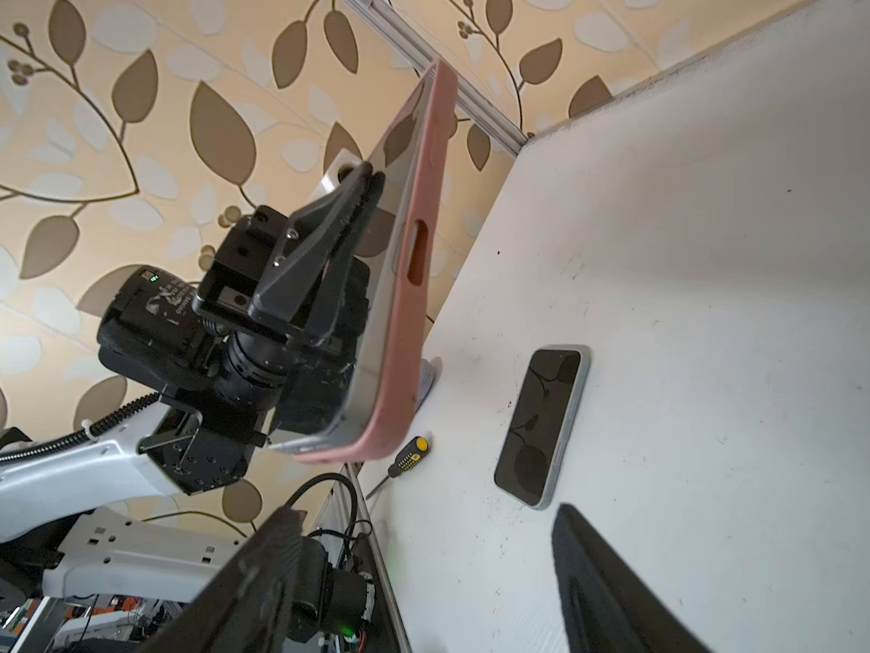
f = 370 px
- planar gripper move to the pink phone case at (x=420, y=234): 0.1 cm right / 5.8 cm up.
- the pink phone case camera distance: 11.1 cm.
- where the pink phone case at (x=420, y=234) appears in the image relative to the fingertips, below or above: Above.
